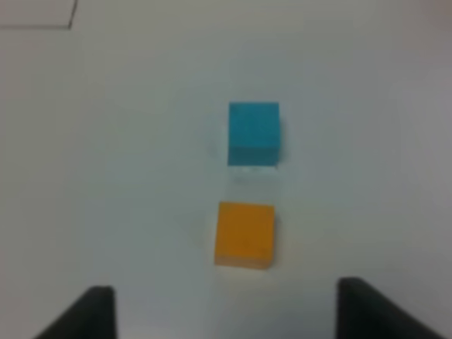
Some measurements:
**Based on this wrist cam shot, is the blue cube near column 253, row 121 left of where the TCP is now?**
No.

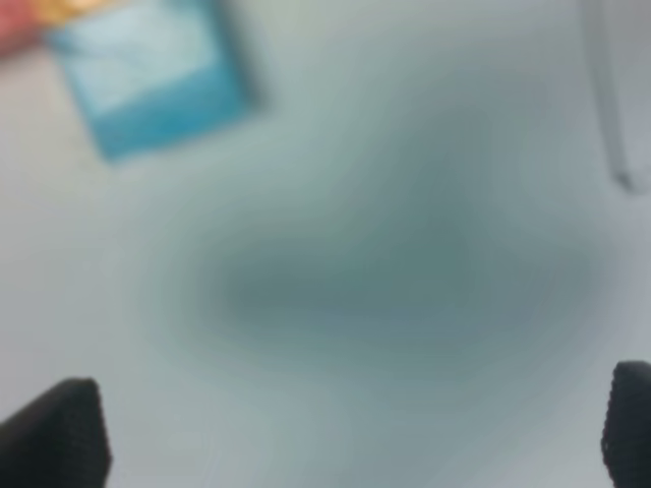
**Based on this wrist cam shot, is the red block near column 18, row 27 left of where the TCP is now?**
Yes.

